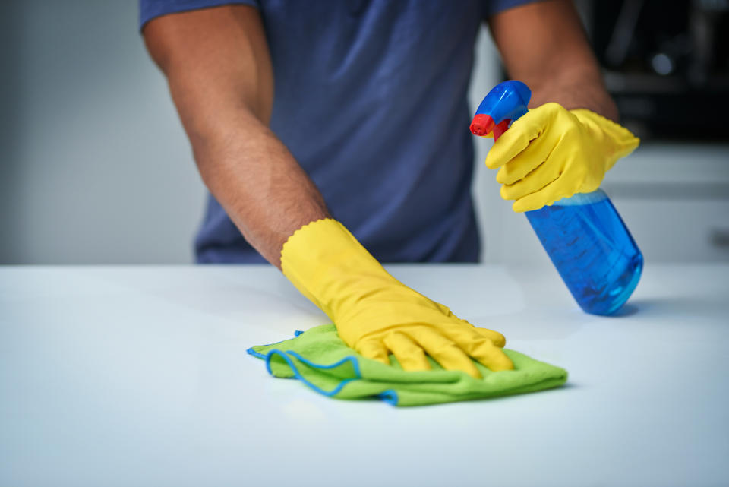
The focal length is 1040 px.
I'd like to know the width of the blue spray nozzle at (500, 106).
about 3.7cm
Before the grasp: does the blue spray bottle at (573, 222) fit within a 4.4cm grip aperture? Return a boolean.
false
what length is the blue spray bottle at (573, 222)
about 28.1cm
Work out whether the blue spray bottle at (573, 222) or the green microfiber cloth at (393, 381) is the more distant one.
the blue spray bottle
